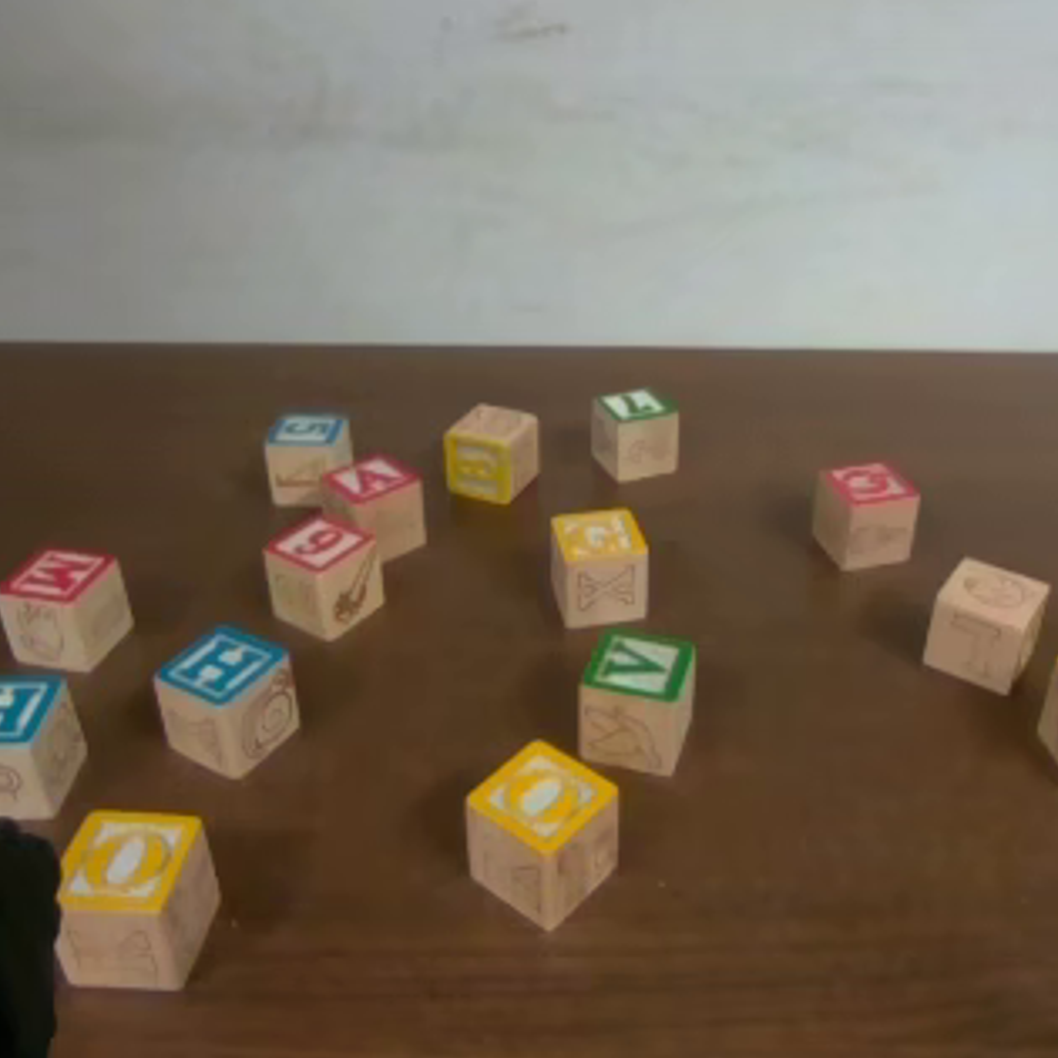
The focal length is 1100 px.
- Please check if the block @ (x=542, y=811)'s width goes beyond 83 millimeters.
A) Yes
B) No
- B) No
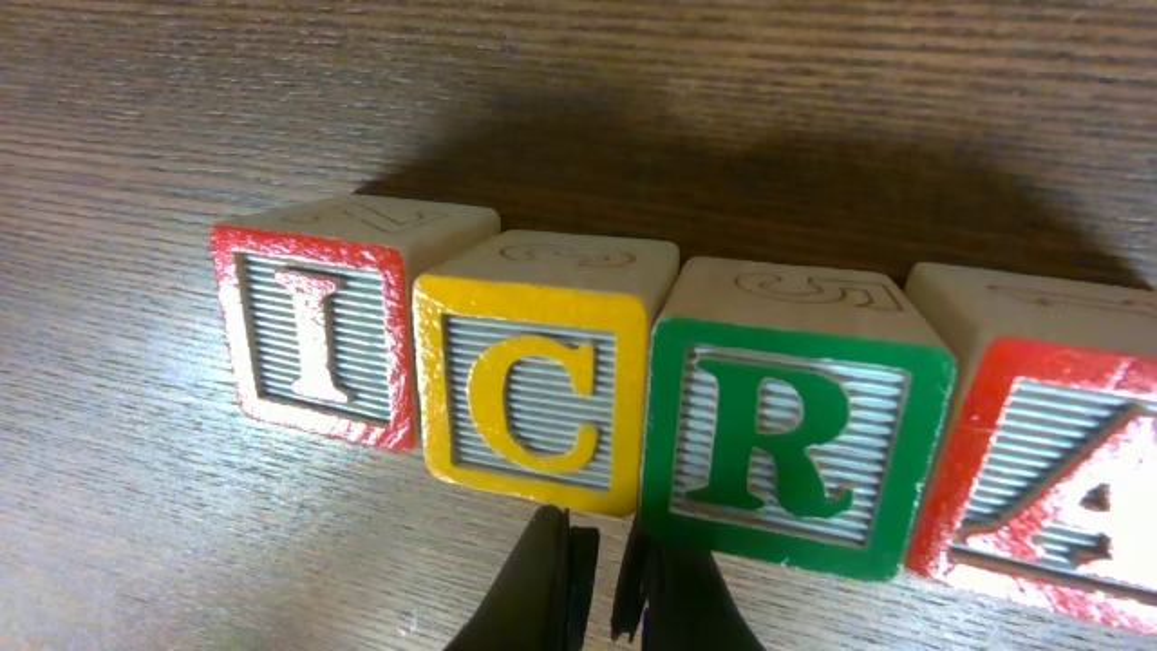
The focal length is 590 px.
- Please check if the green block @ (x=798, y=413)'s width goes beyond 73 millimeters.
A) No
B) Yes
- A) No
